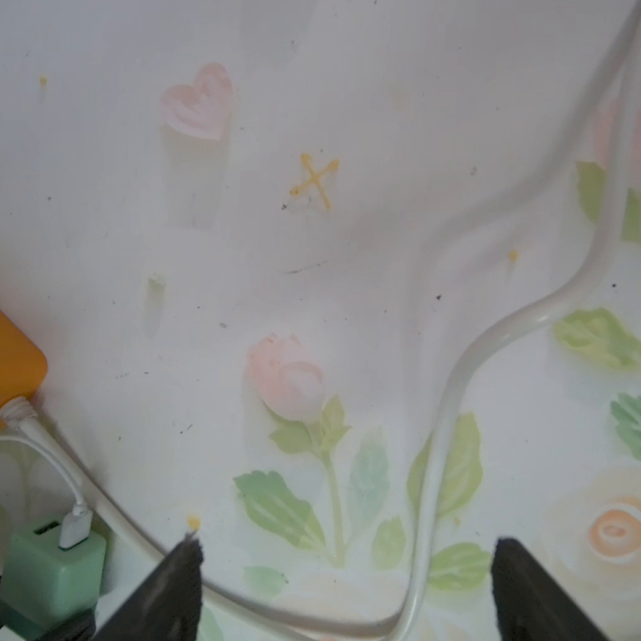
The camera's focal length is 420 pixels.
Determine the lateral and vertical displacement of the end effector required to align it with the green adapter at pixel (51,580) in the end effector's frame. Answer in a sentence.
For a straight-on approach to the green adapter at pixel (51,580), shift the end effector 14.3 cm left and 10.4 cm down.

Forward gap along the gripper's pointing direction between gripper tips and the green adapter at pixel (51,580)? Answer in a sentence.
The axial distance from the jaws to the green adapter at pixel (51,580) is 6.2 cm.

